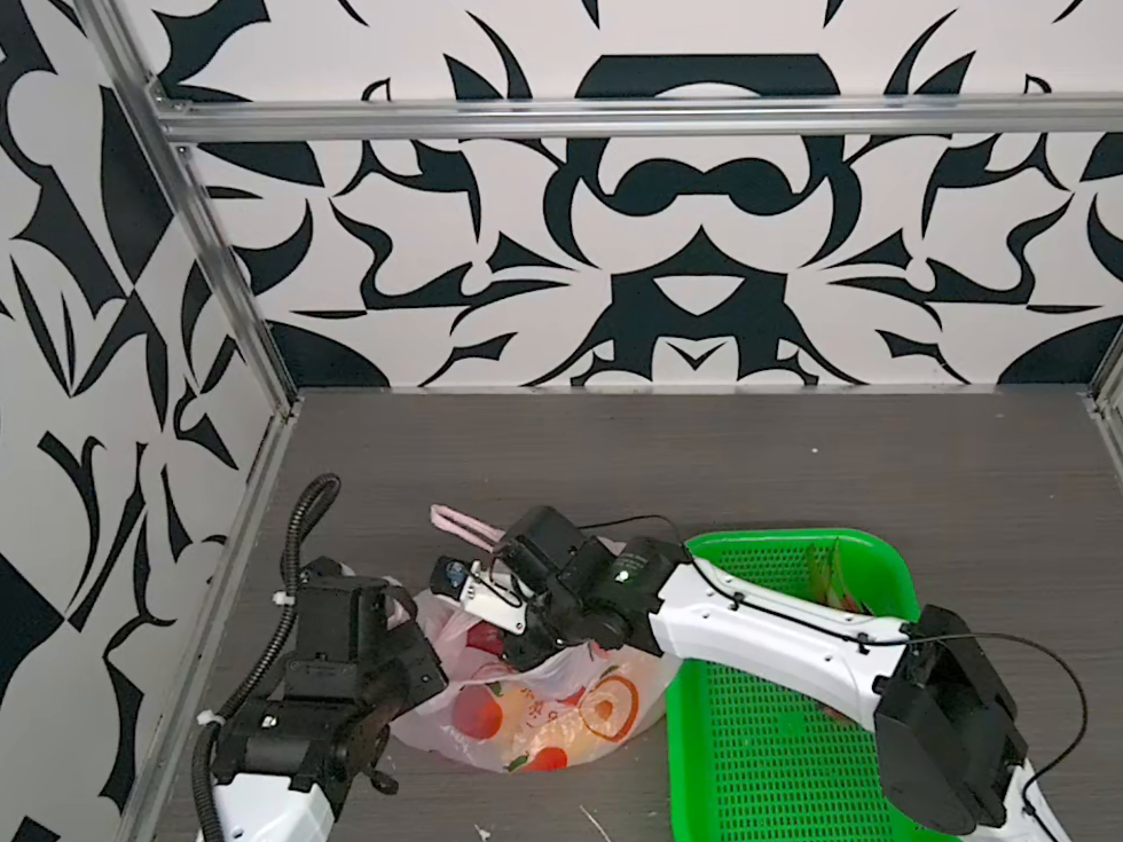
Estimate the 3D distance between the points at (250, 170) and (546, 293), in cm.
37.6
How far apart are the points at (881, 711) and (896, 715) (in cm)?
0.9
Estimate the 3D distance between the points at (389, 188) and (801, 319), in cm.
56.2
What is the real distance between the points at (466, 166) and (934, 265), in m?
0.609
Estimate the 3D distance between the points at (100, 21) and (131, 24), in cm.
4.1
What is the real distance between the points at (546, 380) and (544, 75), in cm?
44.4
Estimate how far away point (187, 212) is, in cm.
102.9
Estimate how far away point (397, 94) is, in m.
0.959
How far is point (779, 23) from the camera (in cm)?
90.1
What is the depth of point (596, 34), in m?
0.904
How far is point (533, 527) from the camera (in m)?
0.685
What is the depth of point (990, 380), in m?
1.288
